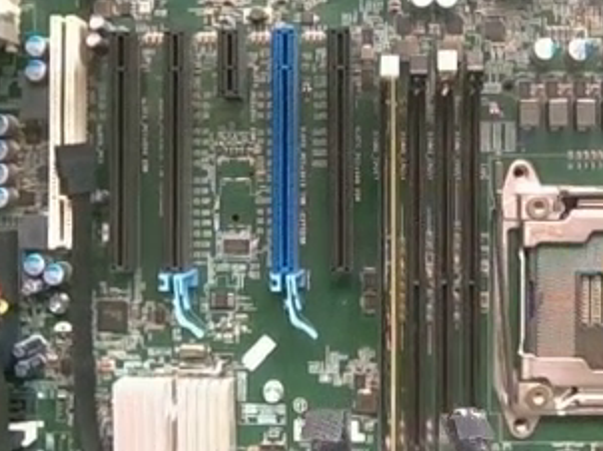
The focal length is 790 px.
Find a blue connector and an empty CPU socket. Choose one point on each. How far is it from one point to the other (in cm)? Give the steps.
Blue connector: at (288, 154), depth ≈ 29.0 cm
Empty CPU socket: at (596, 294), depth ≈ 29.2 cm
Gap across the image ≈ 12.5 cm
Depth gap = 29.2 − 29.0 = 0.2 cm
Total distance = √(gap across the image² + depth gap²) = √(12.5² + 0.2²) = 12.5 cm
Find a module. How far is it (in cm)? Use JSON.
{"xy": [390, 264], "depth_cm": 29.5}
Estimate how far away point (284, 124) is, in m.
0.292
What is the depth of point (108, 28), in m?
0.296
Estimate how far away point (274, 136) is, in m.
0.291
